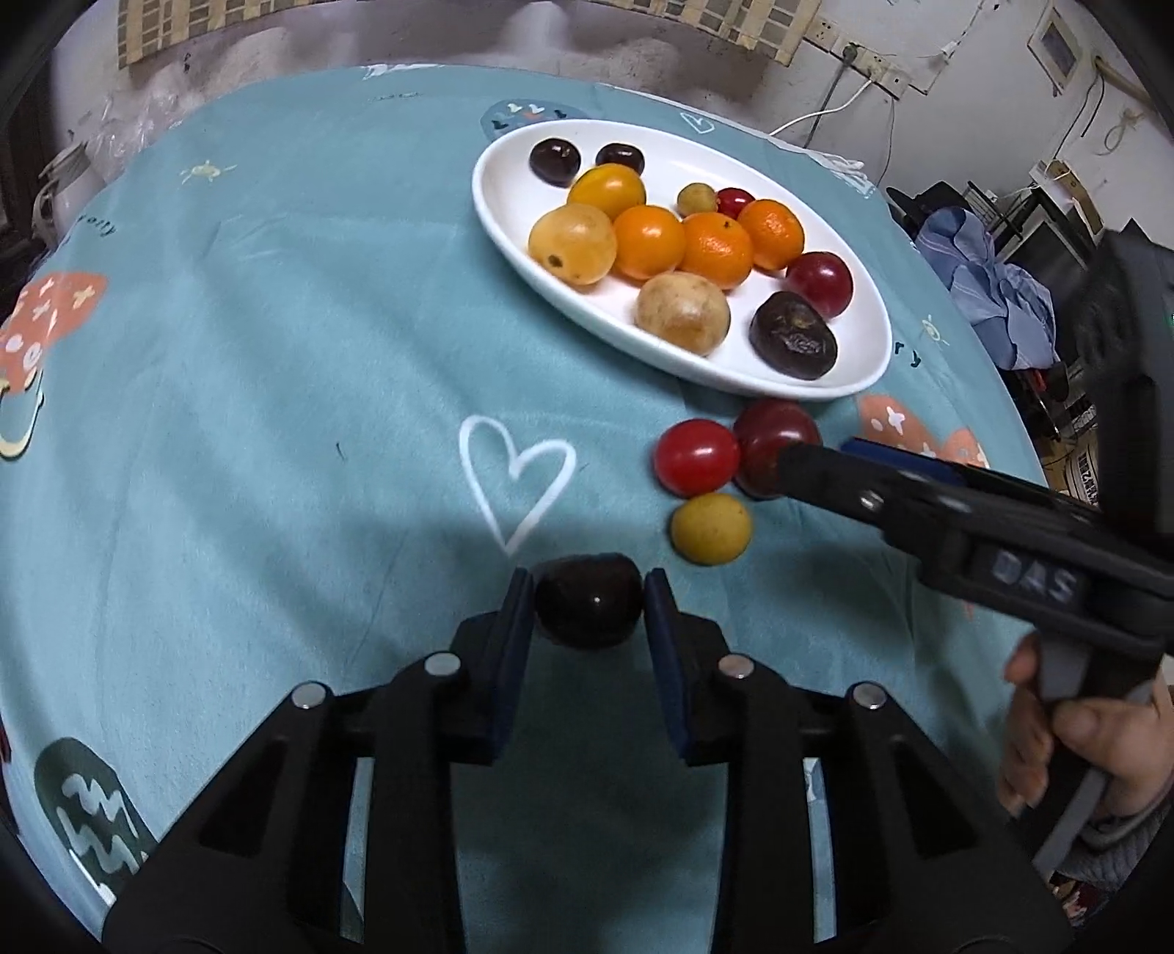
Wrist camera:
- In the image, going from the white plate near (511, 197) to the small yellow fruit near (711, 531), is the direction up or down?
- Down
- The small red tomato near (695, 459): which way does the white plate near (511, 197) have to move to get there, right or left?
- Right
- Keeping the white plate near (511, 197) where it is, which way must the small yellow fruit near (711, 531) be moved to reach it, right or left?
- Left
- The red fruit near (817, 276) is where the small yellow fruit near (711, 531) needs to go. Does it have to move closer to the camera or farther from the camera?
- Farther
- which direction does the white plate near (511, 197) need to be dragged to reach the red fruit near (817, 276), right or left?
- Right
- Would the robot find the small red tomato near (695, 459) too wide for its fingers, which open to 15 millimetres? True or false?
- True
- vertically in the picture, does the small red tomato near (695, 459) go down or up to reach the red fruit near (817, 276)?
- Up
